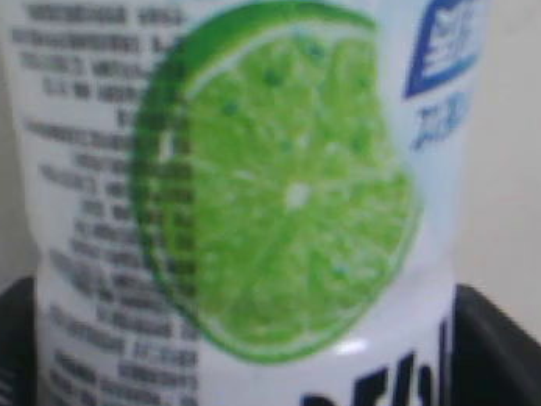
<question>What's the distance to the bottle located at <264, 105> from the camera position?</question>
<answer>8cm</answer>
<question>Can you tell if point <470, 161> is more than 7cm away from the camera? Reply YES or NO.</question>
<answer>YES</answer>
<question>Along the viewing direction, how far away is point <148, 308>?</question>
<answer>9cm</answer>
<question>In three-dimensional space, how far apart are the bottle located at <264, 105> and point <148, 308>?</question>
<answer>3cm</answer>
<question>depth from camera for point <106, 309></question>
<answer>9cm</answer>
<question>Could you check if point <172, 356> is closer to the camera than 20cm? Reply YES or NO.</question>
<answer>YES</answer>
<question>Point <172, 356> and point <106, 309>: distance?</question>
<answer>1cm</answer>
